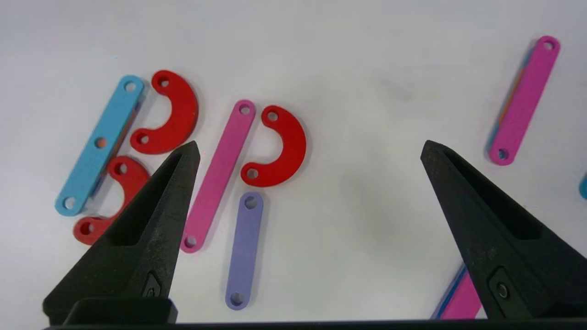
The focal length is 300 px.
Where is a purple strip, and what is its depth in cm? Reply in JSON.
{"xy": [243, 250], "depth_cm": 22.4}
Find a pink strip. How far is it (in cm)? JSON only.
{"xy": [220, 176], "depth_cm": 23.4}
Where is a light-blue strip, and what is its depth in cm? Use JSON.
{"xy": [99, 147], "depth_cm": 23.2}
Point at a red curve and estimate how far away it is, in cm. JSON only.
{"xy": [294, 147], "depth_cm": 24.2}
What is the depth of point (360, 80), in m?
0.260
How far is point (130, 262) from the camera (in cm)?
7.1
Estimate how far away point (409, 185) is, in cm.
24.3
